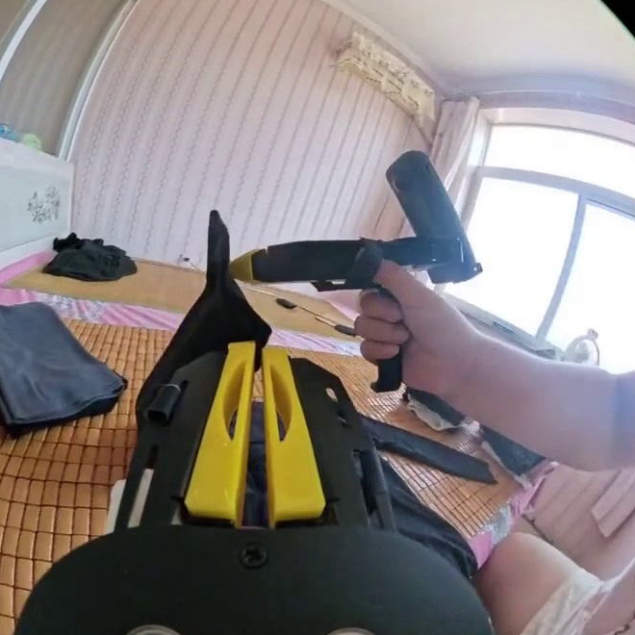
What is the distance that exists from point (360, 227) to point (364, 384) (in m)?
1.944

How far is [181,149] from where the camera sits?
1660 millimetres

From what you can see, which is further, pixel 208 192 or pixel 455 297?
pixel 455 297

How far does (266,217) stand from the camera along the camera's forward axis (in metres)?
2.195

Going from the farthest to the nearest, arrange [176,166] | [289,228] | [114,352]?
[289,228] > [176,166] > [114,352]

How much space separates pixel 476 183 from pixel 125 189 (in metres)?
3.275

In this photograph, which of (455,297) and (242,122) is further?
(455,297)

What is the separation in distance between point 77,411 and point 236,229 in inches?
77.83

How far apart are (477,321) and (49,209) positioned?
332.4cm

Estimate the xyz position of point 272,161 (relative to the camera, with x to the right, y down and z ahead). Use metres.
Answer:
(-0.317, -1.294, 2.025)

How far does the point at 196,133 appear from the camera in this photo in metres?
1.661

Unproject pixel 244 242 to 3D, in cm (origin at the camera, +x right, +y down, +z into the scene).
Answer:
(-59.3, -63.8, 218.8)

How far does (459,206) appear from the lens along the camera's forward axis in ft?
8.378

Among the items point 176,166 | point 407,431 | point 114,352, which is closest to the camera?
point 114,352

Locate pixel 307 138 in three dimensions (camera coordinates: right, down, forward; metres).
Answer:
(-0.023, -1.539, 2.070)

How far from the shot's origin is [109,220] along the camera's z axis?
157.4 centimetres

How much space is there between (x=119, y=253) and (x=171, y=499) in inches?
75.38

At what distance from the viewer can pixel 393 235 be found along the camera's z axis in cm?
283.9

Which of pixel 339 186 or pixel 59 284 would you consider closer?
pixel 59 284

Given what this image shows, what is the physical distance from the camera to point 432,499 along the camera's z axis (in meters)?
0.585

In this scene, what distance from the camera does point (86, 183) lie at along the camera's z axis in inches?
54.19

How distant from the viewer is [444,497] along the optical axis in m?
0.604

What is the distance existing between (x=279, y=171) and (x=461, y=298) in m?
2.009
